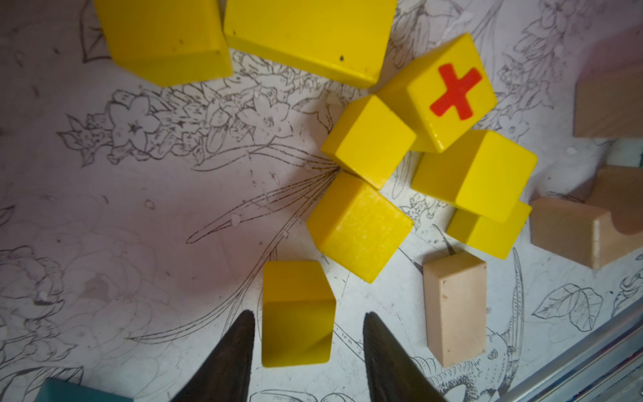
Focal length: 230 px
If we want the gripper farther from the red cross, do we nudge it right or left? left
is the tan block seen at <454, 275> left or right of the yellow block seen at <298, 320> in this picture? right
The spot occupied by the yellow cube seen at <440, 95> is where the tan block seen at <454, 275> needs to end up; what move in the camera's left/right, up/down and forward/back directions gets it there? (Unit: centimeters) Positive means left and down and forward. (2.9, -7.4, -3.8)
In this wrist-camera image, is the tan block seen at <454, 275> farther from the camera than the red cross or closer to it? farther
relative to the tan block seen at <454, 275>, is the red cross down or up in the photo up
